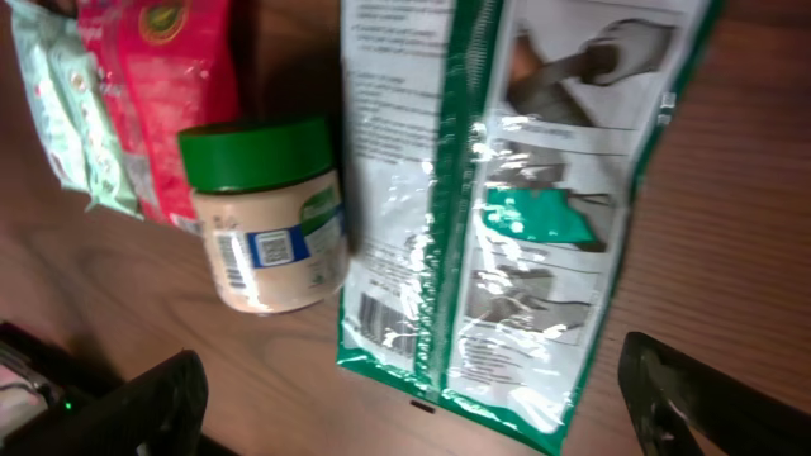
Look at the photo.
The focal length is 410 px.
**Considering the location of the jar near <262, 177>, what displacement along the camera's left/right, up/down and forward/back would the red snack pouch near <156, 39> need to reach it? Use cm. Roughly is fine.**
6 cm right / 7 cm down / 3 cm back.

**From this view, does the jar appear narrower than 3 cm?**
No.

